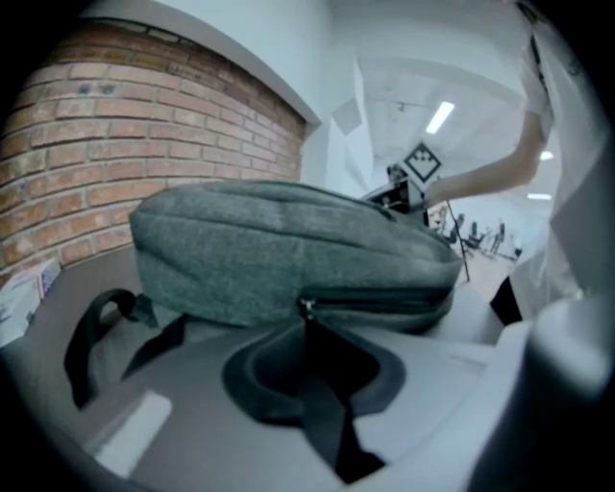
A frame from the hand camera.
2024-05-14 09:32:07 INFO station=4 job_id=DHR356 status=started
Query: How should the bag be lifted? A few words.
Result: By its strap, after closing zippers
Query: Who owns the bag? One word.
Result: Unknown
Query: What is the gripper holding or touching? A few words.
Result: Unclear, possibly the bag's zipper
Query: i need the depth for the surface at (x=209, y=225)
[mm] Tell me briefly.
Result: The surface at (x=209, y=225) is at a depth of 89 mm.
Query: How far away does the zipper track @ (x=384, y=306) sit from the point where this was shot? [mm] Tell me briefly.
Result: Along the camera's viewing axis, the zipper track @ (x=384, y=306) is 115 mm out.
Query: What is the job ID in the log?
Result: The job ID is DHR356.
